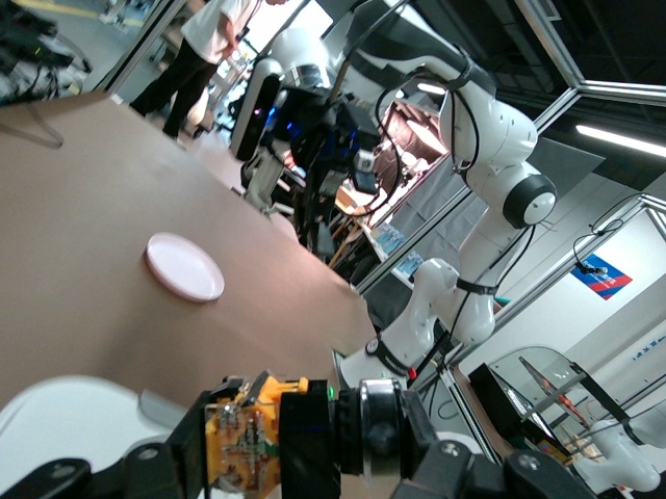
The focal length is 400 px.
Q: From this vantage point, how far off is point (35, 281)?
A: The z-distance from the camera to point (35, 281) is 587 mm.
Q: Kindly provide the distance between point (303, 278) and point (384, 444).
A: The real-world distance between point (303, 278) and point (384, 444) is approximately 1327 mm.
Q: What's nearer the camera in this picture, point (85, 160) or point (435, 451)?
A: Of point (85, 160) and point (435, 451), the camera is closer to point (435, 451).
Q: Measured from the camera, is point (303, 278) farther than point (362, 360)? True or false?
A: True
Q: Now determine: point (384, 444) or point (322, 280), which is farther from the camera?
A: Between point (322, 280) and point (384, 444), the one that lies farther from the camera is point (322, 280).
